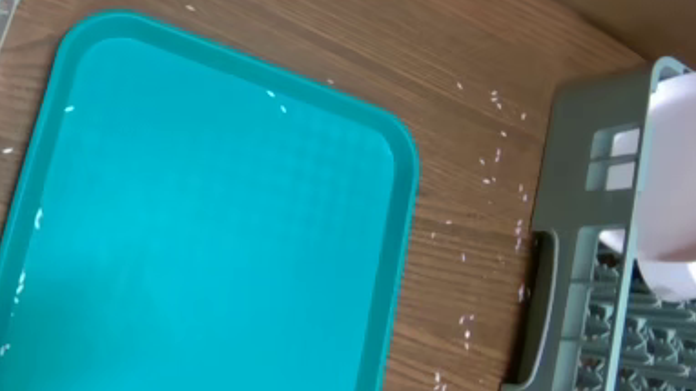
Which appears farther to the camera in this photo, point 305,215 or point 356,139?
point 356,139

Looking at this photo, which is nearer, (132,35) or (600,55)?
(132,35)

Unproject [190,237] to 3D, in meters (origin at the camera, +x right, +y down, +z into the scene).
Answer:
(-0.116, 0.031, 0.426)

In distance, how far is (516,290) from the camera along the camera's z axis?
595mm

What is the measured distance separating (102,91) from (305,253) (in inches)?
7.70

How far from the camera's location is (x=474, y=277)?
569 millimetres

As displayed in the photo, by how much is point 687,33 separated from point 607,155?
19.8cm

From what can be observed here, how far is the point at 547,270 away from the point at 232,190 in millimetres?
316

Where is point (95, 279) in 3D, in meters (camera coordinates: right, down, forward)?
(-0.173, 0.057, 0.387)

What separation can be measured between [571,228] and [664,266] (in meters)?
0.099

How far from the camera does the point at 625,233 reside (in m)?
0.529

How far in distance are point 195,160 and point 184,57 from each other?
78 millimetres

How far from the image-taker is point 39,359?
363mm

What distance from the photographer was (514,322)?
23.21 inches

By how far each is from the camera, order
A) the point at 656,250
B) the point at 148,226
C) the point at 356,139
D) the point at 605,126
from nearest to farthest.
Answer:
the point at 148,226 → the point at 356,139 → the point at 656,250 → the point at 605,126

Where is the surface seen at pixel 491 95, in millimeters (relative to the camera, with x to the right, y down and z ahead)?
(136, -97, 602)

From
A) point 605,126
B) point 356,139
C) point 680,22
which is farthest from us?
point 680,22

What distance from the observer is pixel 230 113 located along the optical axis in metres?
0.451

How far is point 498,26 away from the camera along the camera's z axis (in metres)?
0.616

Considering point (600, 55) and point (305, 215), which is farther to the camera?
point (600, 55)

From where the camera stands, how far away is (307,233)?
477 millimetres

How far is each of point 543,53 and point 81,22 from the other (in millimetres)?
460

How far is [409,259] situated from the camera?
531mm
